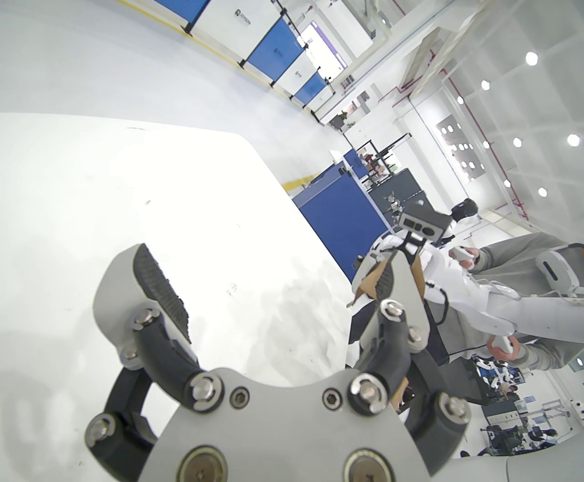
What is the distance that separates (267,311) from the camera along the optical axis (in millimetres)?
360

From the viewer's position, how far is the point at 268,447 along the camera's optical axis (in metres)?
0.052

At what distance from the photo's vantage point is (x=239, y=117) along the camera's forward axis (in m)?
2.442

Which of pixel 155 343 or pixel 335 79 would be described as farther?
pixel 335 79

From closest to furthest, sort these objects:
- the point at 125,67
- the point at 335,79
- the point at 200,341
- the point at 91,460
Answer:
the point at 91,460
the point at 200,341
the point at 125,67
the point at 335,79

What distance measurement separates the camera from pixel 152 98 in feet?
4.768

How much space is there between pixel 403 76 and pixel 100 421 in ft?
27.521

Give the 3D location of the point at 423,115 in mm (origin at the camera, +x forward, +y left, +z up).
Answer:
(6030, -3998, 3731)

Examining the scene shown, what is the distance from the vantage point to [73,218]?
0.698 feet

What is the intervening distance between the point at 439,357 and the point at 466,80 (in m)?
7.831

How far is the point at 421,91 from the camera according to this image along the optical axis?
5905 mm

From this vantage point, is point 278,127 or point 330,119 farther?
point 330,119

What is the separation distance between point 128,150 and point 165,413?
334 mm

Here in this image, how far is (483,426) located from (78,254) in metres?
6.996

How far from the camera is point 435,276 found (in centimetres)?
43.6

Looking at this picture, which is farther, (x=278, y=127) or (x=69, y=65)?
(x=278, y=127)

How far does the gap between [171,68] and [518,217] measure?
8.347 metres

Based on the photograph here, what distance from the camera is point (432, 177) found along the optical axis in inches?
247.57

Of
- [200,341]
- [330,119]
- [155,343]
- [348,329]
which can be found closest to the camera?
[155,343]

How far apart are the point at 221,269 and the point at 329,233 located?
95.4 cm

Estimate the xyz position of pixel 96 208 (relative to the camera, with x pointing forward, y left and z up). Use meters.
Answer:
(0.235, 0.210, 0.041)

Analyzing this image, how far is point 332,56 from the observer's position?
5511mm

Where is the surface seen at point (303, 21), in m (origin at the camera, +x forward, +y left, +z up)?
(5.134, -0.482, 5.610)
